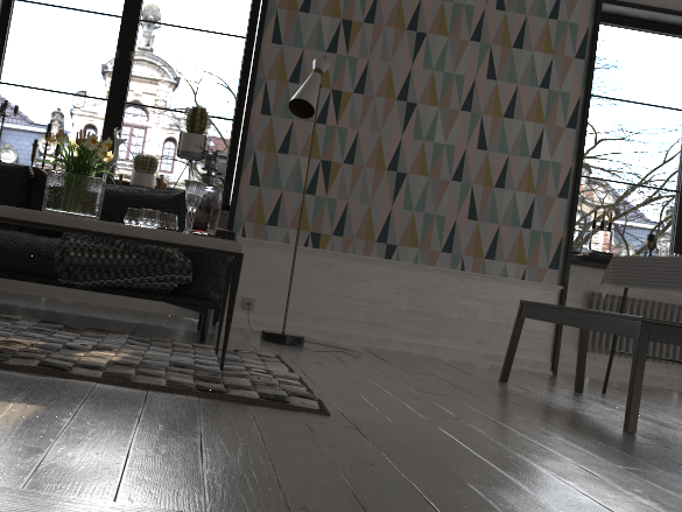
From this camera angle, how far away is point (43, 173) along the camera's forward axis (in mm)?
5650

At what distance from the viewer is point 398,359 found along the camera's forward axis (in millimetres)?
6189

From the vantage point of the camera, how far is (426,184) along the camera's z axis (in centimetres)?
706

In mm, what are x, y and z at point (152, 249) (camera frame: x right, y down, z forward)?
(-939, -34, 5098)

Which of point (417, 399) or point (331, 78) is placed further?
point (331, 78)

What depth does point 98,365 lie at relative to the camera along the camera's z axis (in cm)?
343

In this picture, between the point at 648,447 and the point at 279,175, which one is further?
the point at 279,175

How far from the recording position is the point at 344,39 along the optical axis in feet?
22.9

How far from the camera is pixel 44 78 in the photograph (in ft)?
120

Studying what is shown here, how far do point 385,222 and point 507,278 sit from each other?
912 mm

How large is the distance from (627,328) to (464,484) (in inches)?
83.0

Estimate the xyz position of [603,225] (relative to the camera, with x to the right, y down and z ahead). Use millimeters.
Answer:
(1818, -218, 7317)

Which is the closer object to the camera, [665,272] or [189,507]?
[189,507]

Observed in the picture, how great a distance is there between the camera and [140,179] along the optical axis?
22.4ft

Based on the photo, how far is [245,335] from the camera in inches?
248

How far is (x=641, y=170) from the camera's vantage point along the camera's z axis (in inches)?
1572

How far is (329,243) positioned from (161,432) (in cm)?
449

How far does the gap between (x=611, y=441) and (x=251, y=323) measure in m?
3.42

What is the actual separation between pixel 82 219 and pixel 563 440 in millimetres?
1900

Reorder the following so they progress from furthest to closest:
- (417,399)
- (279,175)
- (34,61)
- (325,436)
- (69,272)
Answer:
1. (34,61)
2. (279,175)
3. (69,272)
4. (417,399)
5. (325,436)

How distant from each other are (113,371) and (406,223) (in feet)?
12.9

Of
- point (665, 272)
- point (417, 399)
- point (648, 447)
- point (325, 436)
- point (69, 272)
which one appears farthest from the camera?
point (665, 272)

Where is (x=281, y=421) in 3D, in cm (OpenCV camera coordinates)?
(-17, 47, 300)
